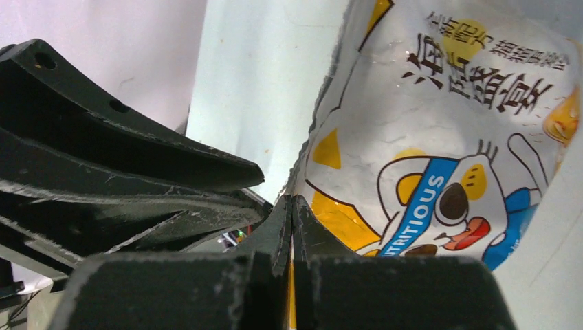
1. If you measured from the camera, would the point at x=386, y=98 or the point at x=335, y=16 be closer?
The point at x=386, y=98
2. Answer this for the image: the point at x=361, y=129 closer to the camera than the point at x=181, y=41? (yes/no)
Yes
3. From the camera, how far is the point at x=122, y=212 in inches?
~5.3 in
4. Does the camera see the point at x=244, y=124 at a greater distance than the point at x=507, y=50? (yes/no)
Yes
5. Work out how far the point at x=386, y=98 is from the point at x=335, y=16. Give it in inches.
~13.0 in
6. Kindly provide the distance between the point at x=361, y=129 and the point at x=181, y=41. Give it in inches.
~25.9 in
